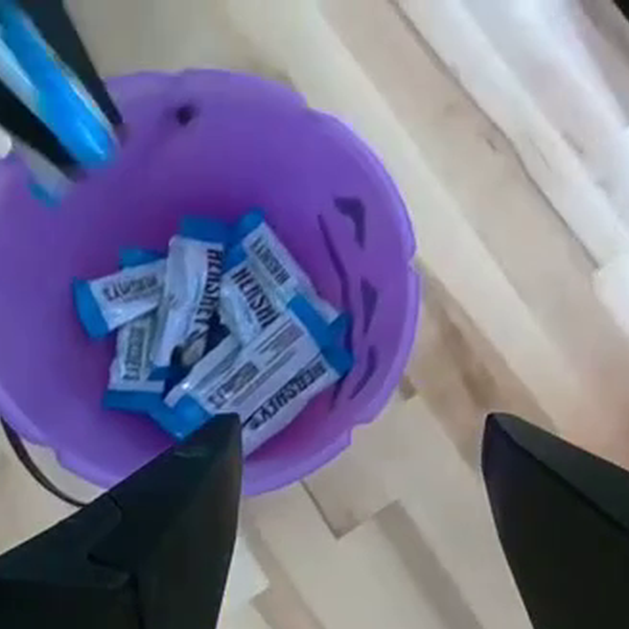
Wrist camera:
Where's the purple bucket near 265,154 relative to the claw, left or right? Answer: Left
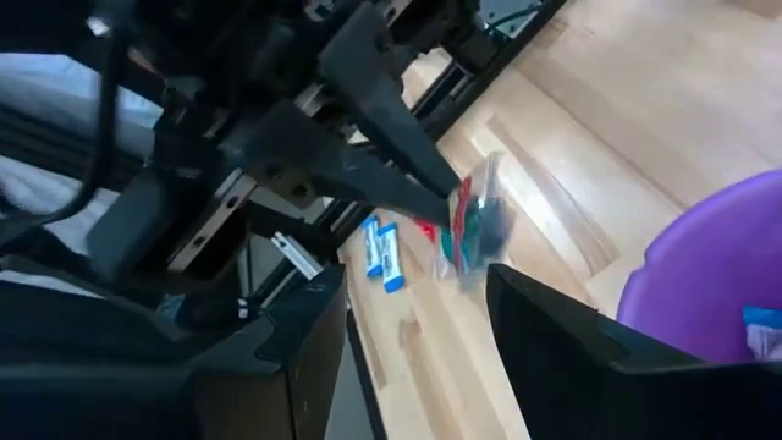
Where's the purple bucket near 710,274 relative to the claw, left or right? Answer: Right
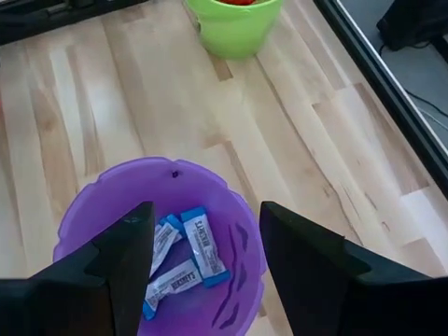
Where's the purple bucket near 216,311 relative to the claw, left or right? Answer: Right
